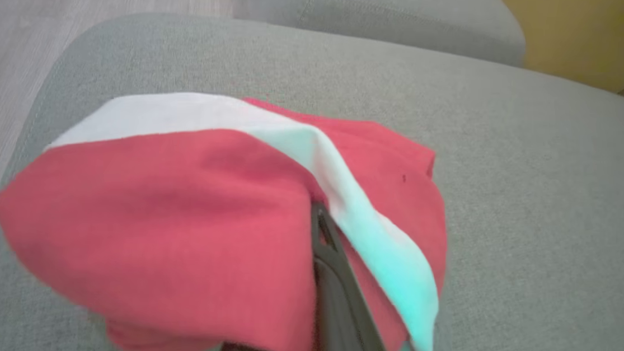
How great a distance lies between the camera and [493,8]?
2.144 feet

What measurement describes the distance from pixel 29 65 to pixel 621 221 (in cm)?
107.0

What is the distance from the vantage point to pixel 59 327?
14.5cm

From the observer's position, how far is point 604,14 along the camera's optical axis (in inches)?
21.54

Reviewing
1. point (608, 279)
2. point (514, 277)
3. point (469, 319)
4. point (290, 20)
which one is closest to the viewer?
point (469, 319)

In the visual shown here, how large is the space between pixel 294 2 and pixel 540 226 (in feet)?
1.576

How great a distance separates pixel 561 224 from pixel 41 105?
0.515 meters

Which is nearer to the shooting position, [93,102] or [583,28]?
[93,102]

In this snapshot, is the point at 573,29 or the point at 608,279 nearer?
the point at 608,279

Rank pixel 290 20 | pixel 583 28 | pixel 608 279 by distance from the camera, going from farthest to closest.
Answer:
pixel 583 28
pixel 290 20
pixel 608 279

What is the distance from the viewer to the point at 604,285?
0.285 m

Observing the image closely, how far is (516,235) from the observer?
0.910ft

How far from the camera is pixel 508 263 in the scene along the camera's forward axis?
0.845 feet

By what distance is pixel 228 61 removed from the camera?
0.282 metres

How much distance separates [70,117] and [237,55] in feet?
0.512

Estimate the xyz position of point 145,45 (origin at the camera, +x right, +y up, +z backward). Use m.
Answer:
(-0.165, 0.128, -0.266)

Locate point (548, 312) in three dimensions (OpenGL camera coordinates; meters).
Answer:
(0.202, -0.117, -0.245)

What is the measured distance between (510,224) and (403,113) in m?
0.153

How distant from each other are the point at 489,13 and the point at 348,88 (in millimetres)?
561

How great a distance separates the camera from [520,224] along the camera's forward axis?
0.941 feet

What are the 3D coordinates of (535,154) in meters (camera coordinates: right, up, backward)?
(0.274, 0.026, -0.350)

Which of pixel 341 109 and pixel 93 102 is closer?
pixel 93 102

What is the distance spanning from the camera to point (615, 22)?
1.830 ft
